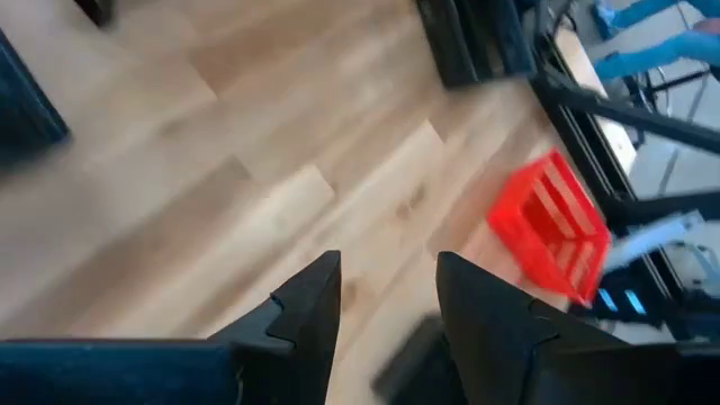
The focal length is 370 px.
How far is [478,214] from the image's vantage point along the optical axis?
1.368 ft

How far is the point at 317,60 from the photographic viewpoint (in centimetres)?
33.4

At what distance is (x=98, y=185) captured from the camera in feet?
0.776

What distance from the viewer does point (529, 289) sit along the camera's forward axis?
0.446 meters

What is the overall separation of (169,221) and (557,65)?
1.764 ft

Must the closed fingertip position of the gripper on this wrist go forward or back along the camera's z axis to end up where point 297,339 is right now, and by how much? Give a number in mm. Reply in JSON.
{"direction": "back", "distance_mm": 51}

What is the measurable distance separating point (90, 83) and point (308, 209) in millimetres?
175

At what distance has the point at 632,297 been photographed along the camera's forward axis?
0.617 m

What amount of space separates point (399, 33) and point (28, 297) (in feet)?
1.254

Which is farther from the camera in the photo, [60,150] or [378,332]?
[378,332]

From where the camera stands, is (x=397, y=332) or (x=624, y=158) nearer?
(x=397, y=332)

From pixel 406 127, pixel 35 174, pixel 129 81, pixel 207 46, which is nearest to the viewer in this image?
pixel 35 174

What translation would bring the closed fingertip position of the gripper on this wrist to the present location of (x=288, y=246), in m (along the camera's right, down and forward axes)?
(-0.070, 0.014, 0.188)

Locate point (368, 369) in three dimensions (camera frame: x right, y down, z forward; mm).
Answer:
(5, 144, 320)

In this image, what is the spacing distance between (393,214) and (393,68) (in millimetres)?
154

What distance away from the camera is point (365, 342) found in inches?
12.65

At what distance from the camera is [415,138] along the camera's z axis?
15.09 inches

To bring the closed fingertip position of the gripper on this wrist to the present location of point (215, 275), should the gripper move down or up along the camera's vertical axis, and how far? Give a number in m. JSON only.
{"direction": "down", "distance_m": 0.032}

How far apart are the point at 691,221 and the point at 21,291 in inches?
27.25

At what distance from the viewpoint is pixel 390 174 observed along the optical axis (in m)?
0.360

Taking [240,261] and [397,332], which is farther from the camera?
[397,332]

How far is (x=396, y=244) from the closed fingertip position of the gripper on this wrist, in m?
0.245

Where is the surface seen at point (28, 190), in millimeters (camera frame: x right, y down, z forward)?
(-202, -9, 218)

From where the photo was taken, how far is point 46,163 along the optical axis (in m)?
0.224

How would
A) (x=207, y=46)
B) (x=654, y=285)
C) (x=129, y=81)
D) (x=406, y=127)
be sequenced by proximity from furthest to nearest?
1. (x=654, y=285)
2. (x=406, y=127)
3. (x=207, y=46)
4. (x=129, y=81)

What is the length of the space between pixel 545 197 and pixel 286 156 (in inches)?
13.09

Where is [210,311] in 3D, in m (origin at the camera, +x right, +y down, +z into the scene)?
(-0.109, 0.076, 0.262)
